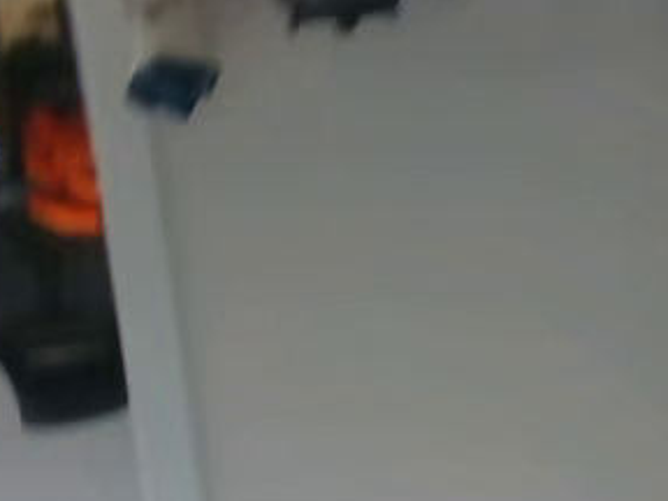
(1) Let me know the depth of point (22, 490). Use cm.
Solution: 426.3
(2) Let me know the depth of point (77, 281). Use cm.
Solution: 338.6
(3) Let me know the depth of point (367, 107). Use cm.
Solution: 141.3
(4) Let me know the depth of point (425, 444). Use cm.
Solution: 142.2
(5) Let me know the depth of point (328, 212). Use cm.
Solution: 142.8
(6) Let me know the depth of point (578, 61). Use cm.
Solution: 137.0
